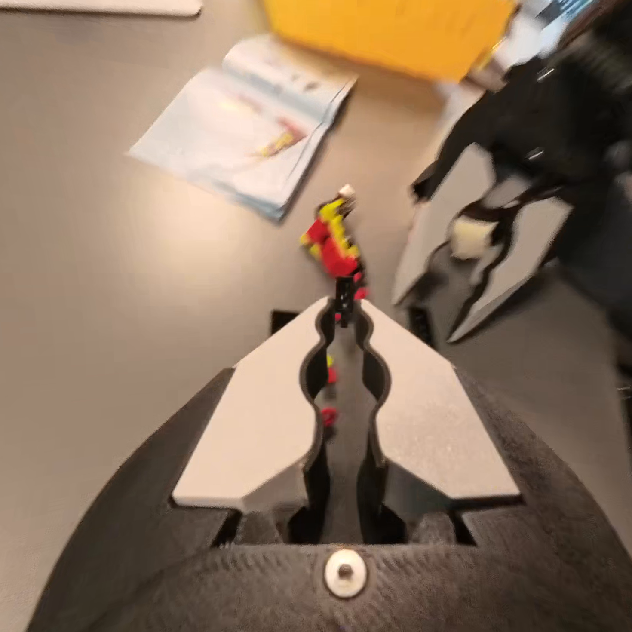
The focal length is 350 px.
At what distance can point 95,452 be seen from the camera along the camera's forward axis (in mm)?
143

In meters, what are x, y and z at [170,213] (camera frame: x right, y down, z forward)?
(-0.085, -0.061, 0.225)

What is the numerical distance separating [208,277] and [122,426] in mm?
89

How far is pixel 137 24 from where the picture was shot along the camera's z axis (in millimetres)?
336

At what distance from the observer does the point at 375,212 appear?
288 mm

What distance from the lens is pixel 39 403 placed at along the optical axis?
0.148 metres

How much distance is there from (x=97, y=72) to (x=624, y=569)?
377mm

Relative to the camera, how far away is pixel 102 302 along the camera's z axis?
0.180m

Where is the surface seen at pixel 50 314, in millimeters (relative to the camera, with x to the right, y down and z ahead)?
(-118, 1, 171)

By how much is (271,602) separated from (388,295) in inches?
8.23

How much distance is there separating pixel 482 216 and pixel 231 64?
0.828ft

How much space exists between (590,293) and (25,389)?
1.362 ft

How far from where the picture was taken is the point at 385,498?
7.2 cm

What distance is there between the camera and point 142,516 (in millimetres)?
62

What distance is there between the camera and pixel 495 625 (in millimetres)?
40

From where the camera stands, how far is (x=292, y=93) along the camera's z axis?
327mm

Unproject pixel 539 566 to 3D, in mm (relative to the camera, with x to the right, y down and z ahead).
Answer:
(36, 40, 49)
